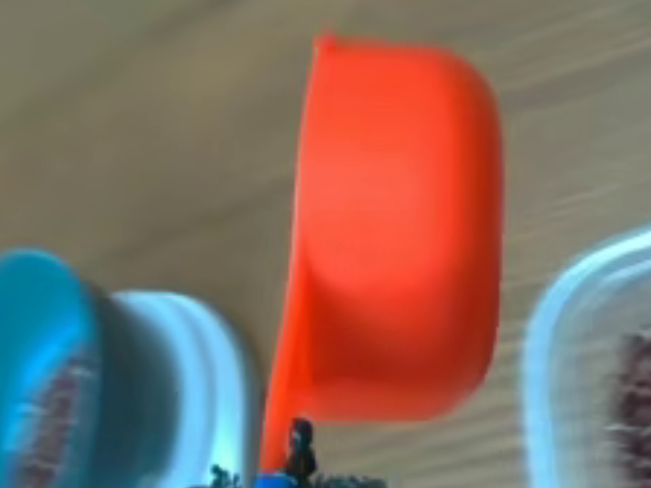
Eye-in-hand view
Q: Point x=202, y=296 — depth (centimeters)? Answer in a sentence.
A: I'd say 52.9cm.
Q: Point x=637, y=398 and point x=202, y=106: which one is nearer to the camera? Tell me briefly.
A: Closer: point x=637, y=398
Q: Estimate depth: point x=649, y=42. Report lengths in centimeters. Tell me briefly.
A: Roughly 39.4cm.
